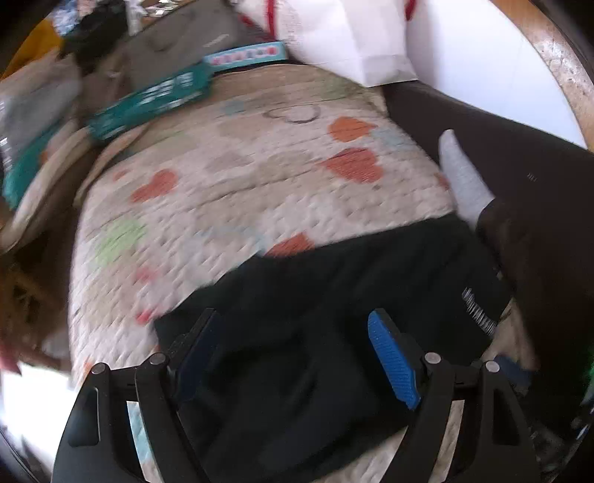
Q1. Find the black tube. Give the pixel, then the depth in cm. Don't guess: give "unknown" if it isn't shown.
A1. unknown

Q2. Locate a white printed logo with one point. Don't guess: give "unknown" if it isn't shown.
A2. x=479, y=308

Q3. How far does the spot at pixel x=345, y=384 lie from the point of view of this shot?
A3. 16.9 centimetres.

